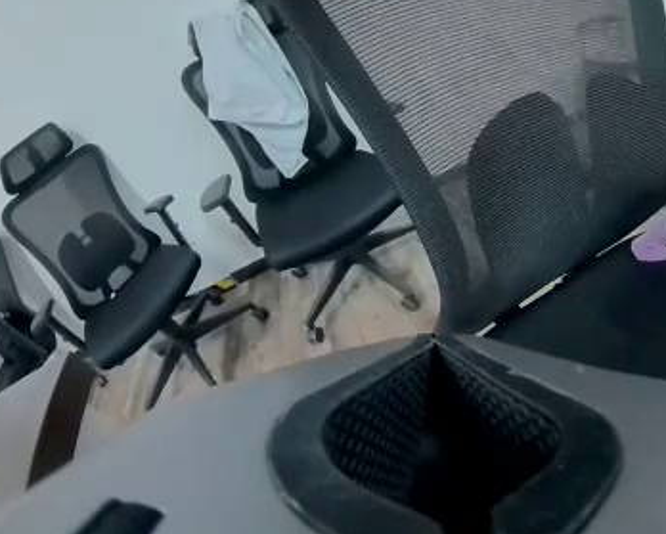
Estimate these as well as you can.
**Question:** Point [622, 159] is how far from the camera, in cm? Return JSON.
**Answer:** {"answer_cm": 21.6}

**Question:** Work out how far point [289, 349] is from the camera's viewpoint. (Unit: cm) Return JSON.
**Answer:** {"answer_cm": 118.4}

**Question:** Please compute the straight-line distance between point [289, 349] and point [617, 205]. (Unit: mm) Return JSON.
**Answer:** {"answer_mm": 1138}

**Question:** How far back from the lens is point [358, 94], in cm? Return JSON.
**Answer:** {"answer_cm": 21.2}

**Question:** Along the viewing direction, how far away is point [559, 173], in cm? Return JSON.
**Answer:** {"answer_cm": 23.2}

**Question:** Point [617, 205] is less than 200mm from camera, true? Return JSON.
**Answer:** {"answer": false}

